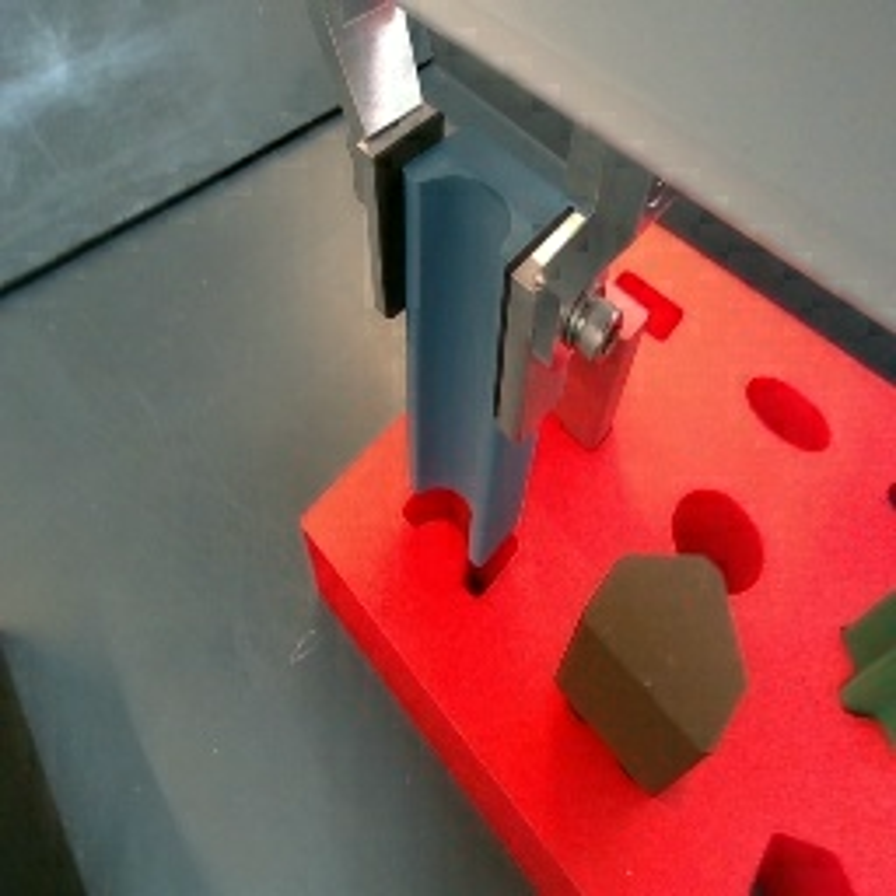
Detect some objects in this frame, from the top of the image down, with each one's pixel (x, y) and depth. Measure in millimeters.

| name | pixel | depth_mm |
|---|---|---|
| red board with holes | [740, 435] | 240 |
| green plastic block | [869, 642] | 188 |
| brown pentagonal block | [652, 663] | 142 |

